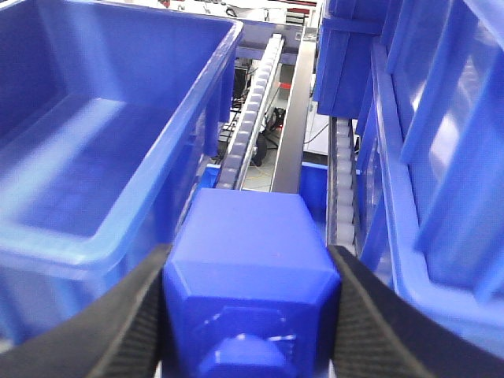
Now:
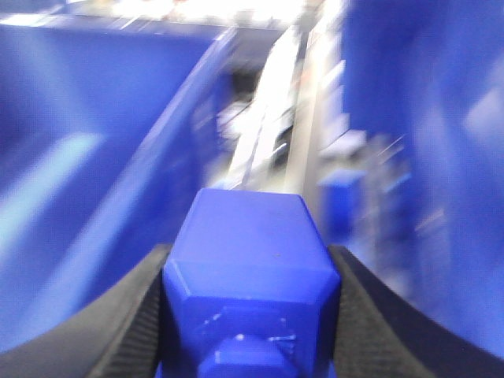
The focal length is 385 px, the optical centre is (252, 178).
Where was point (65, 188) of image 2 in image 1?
[100, 137]
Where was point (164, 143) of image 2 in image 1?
[206, 86]
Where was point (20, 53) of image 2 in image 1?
[66, 28]
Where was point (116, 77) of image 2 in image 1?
[144, 54]
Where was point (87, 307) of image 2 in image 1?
on the gripper
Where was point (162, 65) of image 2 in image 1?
[183, 47]
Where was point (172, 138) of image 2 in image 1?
[210, 84]
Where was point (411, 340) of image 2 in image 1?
on the gripper
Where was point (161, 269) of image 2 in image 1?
on the gripper
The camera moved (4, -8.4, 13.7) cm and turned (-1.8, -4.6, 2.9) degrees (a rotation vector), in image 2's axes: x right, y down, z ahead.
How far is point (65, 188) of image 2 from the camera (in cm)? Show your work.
In image 1: (100, 137)
Lens distortion: small
Corrected for the turn = (100, 137) rotated by (1.8, 4.6, -2.9) degrees = (132, 133)
Parallax in x = 132 - 65 = 67 px
Pixels from centre = 132 - 252 = -120 px
Depth = (focal length * move right - pixels from centre * move ahead) / parallax = (385 * 4 - (-120) * 13.7) / 67 = (1540 - (-1644)) / 67 = 3184 / 67 = 47.5 cm
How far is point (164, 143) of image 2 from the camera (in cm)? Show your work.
In image 1: (206, 86)
Lens distortion: small
Corrected for the turn = (206, 86) rotated by (1.8, 4.6, -2.9) degrees = (232, 75)
Parallax in x = 232 - 164 = 68 px
Pixels from centre = 232 - 252 = -20 px
Depth = (focal length * move right - pixels from centre * move ahead) / parallax = (385 * 4 - (-20) * 13.7) / 68 = (1540 - (-274)) / 68 = 1814 / 68 = 26.7 cm
